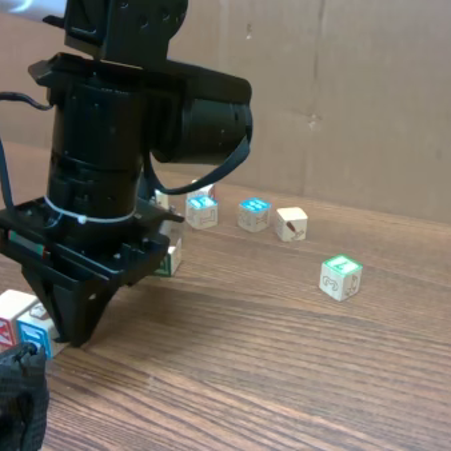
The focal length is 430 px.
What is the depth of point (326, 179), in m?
0.64
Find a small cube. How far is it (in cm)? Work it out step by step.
Position in the image: (340, 270)
Endpoints: (322, 268), (358, 286)
Span in the image = √((358 − 322)² + (286 − 268)²) = 40 px
Real span ≈ 4.0 cm
Distance from the camera = focal length × real span ÷ span in the image = 430 × 4.0 ÷ 40 = 43.0 cm
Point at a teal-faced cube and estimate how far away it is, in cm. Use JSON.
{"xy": [202, 206], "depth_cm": 53.1}
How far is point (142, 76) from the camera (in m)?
0.26
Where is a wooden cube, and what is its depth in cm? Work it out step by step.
Position in the image: (255, 210)
Endpoints: (254, 198), (254, 231)
Span in the image = 231 − 198 = 33 px
Real span ≈ 4.2 cm
Distance from the camera = focal length × real span ÷ span in the image = 430 × 4.2 ÷ 33 = 54.7 cm
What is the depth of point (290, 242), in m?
0.53
